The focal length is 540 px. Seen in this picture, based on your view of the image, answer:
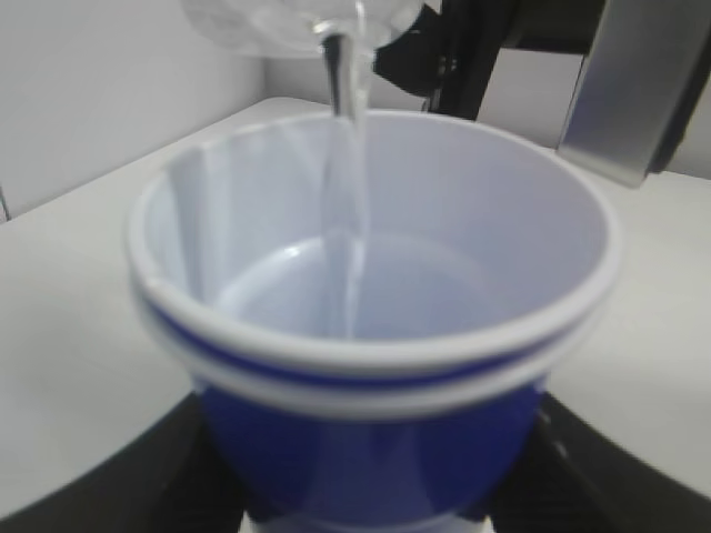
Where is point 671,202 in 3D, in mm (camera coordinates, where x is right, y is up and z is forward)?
(305, 44, 532)

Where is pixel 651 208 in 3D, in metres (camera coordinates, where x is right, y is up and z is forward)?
(0.278, 0.038, 0.517)

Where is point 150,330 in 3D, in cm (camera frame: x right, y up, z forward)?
(-12.2, -4.9, 32.8)

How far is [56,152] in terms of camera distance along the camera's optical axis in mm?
438

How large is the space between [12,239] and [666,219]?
54.0 centimetres

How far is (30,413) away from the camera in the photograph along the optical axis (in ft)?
0.882

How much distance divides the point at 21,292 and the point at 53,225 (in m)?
0.085

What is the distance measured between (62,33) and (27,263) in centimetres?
17.8

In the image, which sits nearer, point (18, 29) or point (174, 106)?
point (18, 29)

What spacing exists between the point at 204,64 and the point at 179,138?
0.087 m

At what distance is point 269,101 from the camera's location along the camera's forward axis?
2.363 ft

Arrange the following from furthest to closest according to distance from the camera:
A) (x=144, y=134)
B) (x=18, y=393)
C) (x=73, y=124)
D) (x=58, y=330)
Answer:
(x=144, y=134), (x=73, y=124), (x=58, y=330), (x=18, y=393)

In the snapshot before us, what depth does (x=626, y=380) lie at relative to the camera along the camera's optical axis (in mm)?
319

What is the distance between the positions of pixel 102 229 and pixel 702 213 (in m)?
0.525

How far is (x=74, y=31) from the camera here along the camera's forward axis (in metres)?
0.427

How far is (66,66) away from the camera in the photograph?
0.427 m

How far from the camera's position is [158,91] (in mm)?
528

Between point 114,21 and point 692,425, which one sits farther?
point 114,21

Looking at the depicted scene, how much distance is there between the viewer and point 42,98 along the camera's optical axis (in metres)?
0.415

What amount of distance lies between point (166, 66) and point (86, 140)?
0.118 meters

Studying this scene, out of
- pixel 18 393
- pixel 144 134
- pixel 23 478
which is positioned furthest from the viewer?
pixel 144 134

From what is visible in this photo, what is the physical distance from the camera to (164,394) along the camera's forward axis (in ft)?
0.932

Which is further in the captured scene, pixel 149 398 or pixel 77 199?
pixel 77 199
